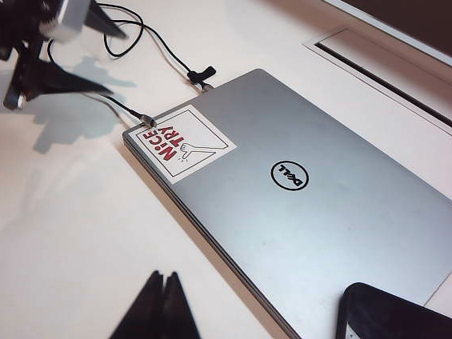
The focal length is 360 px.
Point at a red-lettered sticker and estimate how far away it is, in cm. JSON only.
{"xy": [184, 143], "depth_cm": 41.6}
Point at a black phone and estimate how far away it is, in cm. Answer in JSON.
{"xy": [370, 313], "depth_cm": 28.7}
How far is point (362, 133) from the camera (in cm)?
47.0
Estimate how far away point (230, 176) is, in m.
0.389
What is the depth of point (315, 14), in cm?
68.3
